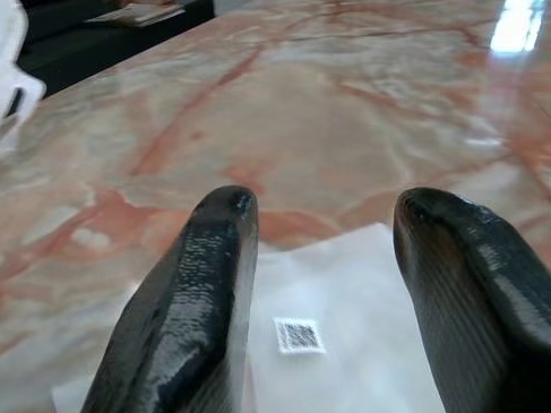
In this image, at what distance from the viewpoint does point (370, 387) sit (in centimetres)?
15.2

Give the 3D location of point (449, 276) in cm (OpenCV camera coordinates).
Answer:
(2.8, 1.1, 7.3)

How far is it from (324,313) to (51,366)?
0.10 m

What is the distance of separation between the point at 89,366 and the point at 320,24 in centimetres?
54.2

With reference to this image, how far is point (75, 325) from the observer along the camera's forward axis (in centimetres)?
18.2

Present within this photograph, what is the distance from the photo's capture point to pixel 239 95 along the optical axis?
1.285 feet

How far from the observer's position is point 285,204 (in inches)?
9.75

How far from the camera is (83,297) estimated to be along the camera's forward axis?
196 millimetres

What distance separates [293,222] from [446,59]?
0.990ft

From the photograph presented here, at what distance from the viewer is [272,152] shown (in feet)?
0.98

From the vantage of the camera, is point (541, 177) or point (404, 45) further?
point (404, 45)

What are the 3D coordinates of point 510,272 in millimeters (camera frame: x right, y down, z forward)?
(32, 9, 64)

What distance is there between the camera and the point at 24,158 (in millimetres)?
312

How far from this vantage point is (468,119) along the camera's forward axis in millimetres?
329

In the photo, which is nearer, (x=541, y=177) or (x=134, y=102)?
(x=541, y=177)

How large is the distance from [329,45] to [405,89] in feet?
0.51

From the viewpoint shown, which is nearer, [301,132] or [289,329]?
[289,329]
